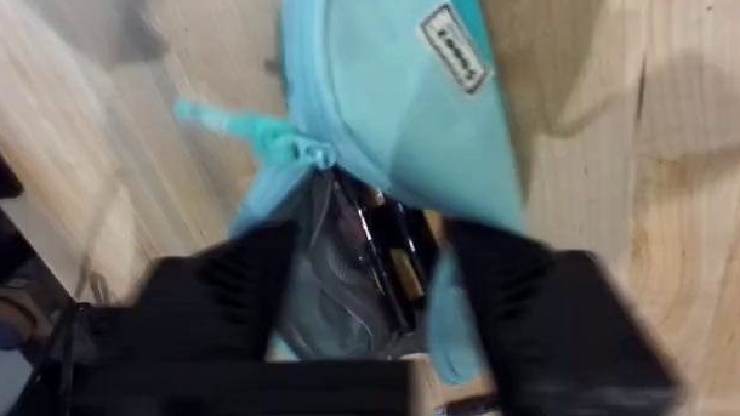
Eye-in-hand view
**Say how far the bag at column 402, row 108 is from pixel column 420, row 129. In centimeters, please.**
1.2

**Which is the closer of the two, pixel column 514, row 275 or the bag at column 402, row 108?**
pixel column 514, row 275

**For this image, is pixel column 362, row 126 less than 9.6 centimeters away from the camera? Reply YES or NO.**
NO

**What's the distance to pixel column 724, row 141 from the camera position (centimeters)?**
20.3

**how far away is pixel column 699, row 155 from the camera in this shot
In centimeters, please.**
20.9

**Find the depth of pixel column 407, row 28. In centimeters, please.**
18.4

